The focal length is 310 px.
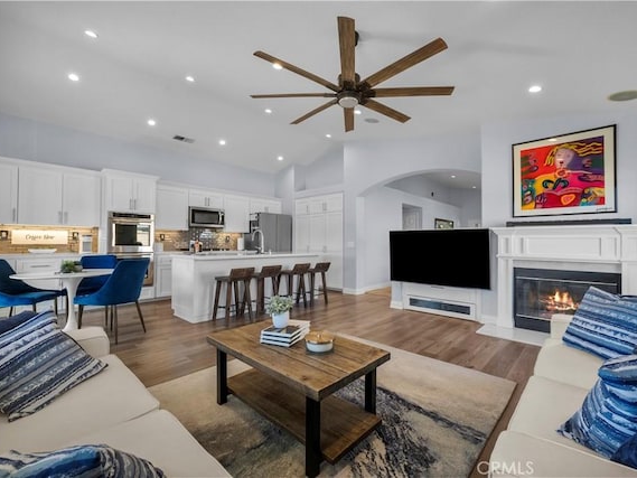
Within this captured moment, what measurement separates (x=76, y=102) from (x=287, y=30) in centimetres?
401

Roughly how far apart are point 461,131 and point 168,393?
17.3 ft

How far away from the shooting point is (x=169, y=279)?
6.03 metres

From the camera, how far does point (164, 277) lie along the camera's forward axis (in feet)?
19.5

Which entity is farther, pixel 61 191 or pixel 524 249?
pixel 61 191

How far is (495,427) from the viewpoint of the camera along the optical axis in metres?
1.93

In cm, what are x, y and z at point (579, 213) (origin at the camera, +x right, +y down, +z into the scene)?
(319, -32, 369)

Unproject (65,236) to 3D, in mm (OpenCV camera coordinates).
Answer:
(-4338, -40, 5314)

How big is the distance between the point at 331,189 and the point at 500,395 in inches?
216

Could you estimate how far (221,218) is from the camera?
7.14 meters

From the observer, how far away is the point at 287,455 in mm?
1689

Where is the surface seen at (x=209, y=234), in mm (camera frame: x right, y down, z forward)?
(-2568, -109, 7274)

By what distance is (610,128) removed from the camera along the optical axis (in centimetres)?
353

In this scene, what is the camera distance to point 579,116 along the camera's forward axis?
3.73 metres

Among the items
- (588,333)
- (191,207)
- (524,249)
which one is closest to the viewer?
(588,333)

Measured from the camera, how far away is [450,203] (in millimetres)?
11117

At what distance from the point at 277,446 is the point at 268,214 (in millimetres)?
6144

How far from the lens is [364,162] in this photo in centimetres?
640

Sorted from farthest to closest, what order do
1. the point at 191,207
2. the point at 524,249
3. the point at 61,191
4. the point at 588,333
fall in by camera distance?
the point at 191,207
the point at 61,191
the point at 524,249
the point at 588,333

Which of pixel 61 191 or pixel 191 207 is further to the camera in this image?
pixel 191 207

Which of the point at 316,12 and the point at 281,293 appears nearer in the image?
the point at 316,12

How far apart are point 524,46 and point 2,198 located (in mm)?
6796

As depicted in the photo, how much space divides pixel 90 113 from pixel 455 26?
5625 mm
